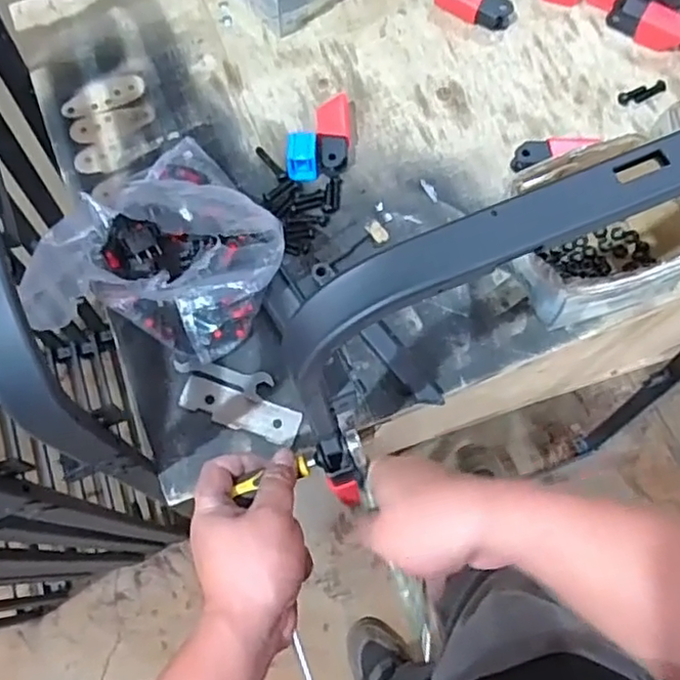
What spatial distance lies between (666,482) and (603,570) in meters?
1.12

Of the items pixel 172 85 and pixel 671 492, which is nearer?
pixel 172 85

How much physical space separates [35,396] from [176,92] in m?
0.50

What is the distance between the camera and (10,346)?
339mm

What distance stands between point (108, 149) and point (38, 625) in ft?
3.33

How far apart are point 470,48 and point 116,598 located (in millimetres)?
1161

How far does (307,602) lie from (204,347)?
82.3 centimetres

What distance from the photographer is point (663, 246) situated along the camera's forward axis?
2.146 ft

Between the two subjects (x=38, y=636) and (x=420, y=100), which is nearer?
(x=420, y=100)

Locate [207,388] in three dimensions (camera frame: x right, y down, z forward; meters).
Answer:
(-0.129, 0.047, 0.634)

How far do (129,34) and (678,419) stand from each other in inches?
48.54

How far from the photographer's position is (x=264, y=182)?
0.69 meters

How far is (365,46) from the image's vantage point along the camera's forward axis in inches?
29.91

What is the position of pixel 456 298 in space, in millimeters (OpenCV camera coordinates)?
(117, -42, 666)

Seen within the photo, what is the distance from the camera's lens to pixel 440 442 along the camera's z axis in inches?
53.12

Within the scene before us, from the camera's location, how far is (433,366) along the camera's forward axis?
0.64m

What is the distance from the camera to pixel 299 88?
74.1 cm

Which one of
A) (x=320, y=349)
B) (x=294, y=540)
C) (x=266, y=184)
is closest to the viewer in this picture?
(x=320, y=349)

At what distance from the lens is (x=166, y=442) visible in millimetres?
625

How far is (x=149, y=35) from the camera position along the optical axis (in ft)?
2.51

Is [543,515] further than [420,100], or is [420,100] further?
[420,100]

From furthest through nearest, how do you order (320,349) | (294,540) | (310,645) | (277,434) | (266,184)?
1. (310,645)
2. (266,184)
3. (277,434)
4. (294,540)
5. (320,349)

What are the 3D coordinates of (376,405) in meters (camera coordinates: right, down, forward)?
(0.035, 0.063, 0.632)
